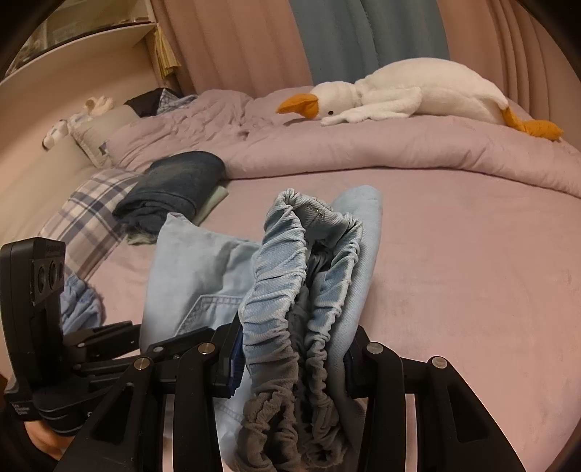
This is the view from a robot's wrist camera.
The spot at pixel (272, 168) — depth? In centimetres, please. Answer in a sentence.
Measured from the camera, the spot at pixel (272, 168) is 44.8 cm away.
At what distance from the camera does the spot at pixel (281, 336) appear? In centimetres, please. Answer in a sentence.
The camera sees the spot at pixel (281, 336) at a depth of 8.1 cm.
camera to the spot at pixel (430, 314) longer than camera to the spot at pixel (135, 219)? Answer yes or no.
no
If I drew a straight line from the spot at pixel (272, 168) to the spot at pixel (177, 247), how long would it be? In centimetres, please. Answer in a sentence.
The distance separating the spot at pixel (272, 168) and the spot at pixel (177, 247) is roughly 32.8 cm.
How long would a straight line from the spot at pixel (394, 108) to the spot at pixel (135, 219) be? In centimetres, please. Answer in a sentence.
Going straight from the spot at pixel (394, 108) to the spot at pixel (135, 219) covers 60.8 cm.
